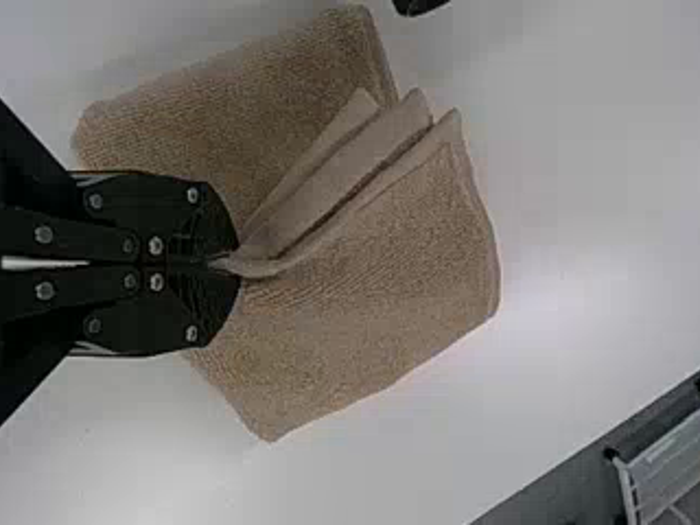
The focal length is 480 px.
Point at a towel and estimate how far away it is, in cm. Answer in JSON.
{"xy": [335, 169], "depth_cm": 26.6}
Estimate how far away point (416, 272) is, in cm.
30.4
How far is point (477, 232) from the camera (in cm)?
31.7
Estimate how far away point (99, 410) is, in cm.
28.4
